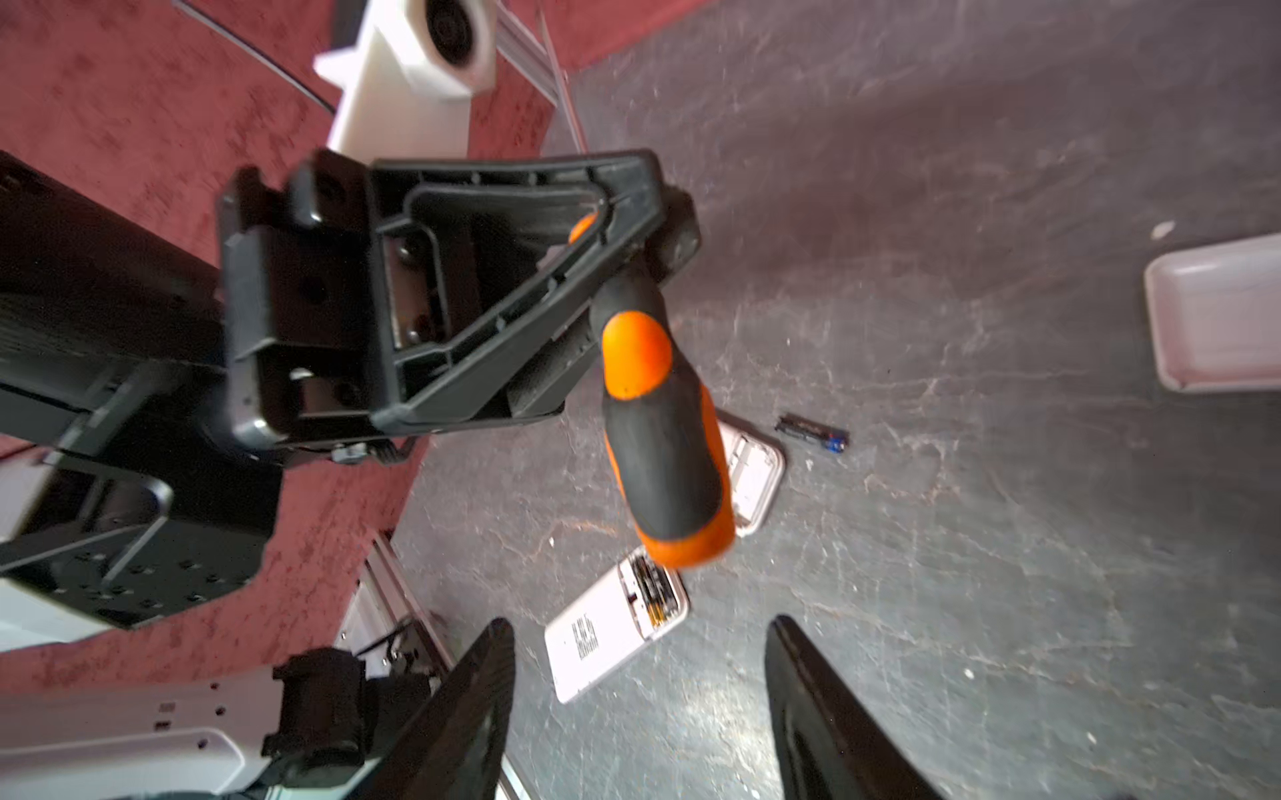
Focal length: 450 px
(1) Find an open remote and give the pixel.
Solution: (609,637)
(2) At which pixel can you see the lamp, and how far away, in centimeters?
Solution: not in this picture
